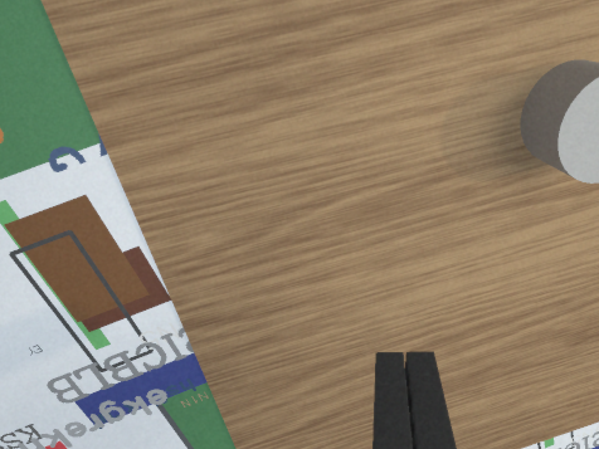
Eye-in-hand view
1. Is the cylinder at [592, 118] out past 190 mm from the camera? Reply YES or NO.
NO
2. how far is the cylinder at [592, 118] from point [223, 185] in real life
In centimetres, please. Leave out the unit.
11.7
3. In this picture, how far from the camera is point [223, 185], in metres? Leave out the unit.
0.157
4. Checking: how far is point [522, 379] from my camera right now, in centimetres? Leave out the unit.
21.7
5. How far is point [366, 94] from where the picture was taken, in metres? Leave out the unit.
0.150
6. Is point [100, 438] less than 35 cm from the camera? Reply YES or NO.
YES
